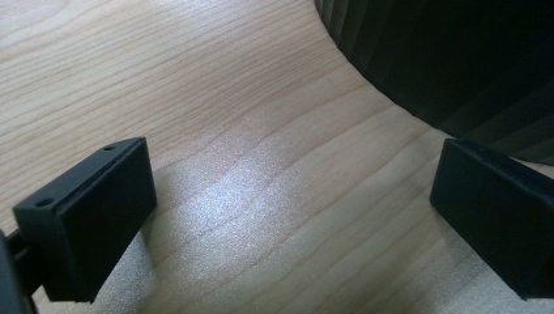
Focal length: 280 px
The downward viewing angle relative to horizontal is 68°.
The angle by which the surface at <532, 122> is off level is 84°.
